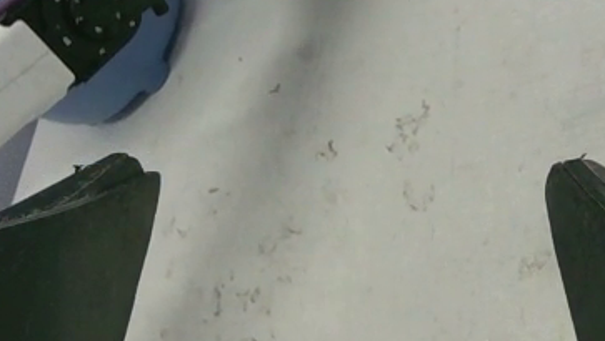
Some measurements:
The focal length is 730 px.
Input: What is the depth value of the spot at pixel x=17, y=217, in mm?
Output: Estimated at 109 mm.
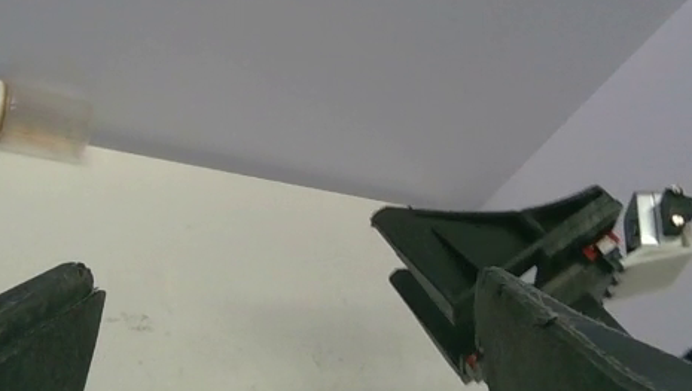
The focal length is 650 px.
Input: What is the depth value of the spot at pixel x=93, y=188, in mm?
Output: Estimated at 591 mm.
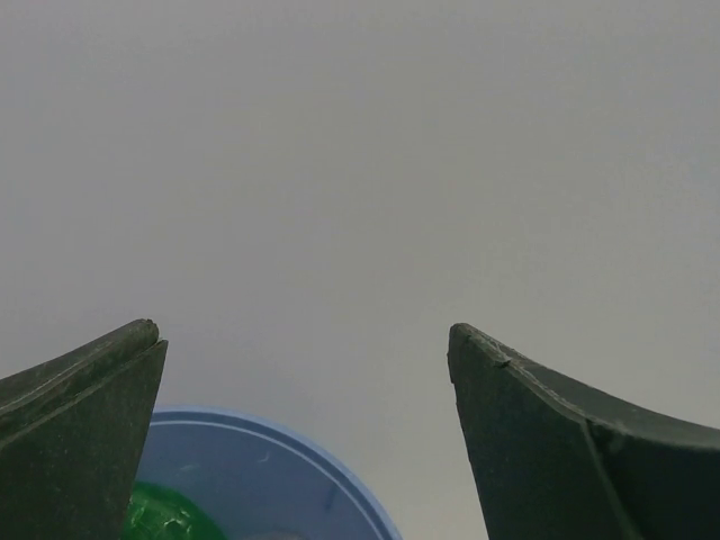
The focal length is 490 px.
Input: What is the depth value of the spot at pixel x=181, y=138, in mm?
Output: Estimated at 286 mm.
